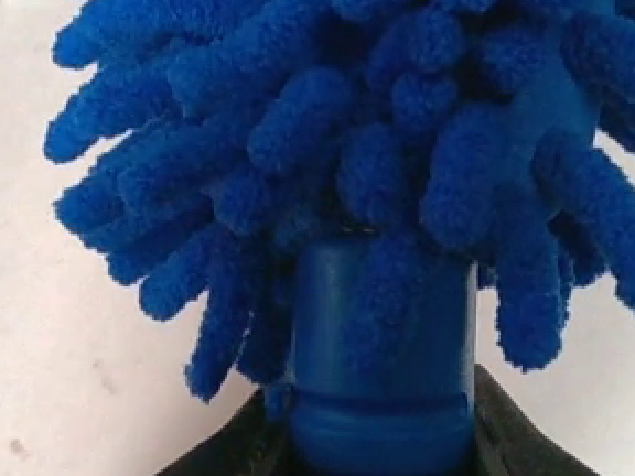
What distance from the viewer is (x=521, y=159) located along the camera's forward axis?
10.1 cm

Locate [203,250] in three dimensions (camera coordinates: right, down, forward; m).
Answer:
(-0.015, 0.002, 0.119)

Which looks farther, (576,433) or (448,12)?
(576,433)

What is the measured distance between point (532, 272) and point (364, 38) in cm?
3.4

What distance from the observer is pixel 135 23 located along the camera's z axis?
109 millimetres

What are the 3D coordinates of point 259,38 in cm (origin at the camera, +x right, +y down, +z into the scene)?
(-0.7, -2.3, 10.3)

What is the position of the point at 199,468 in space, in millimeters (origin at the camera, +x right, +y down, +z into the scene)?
(-13, 26, 97)

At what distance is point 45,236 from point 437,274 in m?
0.316

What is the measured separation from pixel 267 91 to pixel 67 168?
30.2 centimetres

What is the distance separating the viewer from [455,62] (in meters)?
0.100

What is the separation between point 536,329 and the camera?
0.319 feet

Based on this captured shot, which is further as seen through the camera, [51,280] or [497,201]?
[51,280]

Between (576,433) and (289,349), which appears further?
(576,433)

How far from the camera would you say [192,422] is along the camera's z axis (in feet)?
1.147

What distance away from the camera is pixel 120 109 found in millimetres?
111

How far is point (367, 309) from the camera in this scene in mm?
104

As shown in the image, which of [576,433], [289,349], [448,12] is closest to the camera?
[448,12]

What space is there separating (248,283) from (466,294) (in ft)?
0.095

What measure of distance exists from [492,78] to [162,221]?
4.8cm

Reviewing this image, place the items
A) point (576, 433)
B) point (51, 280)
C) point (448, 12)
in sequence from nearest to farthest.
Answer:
point (448, 12) < point (576, 433) < point (51, 280)

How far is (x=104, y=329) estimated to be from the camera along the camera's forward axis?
373 mm

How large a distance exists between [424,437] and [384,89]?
43 mm

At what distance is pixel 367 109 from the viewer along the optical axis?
10.5cm
